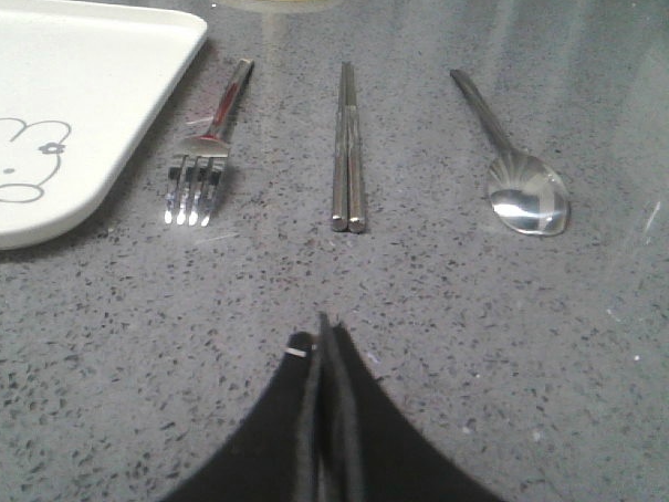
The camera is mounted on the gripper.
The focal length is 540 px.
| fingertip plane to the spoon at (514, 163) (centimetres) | 17 |
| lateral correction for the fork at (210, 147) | left |
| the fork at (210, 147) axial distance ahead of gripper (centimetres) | 14 |
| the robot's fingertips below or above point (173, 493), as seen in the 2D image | above |
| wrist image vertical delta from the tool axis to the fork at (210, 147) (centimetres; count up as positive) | 2 |
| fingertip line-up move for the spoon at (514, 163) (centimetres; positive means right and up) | [10, 0] |
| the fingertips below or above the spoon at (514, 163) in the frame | below |
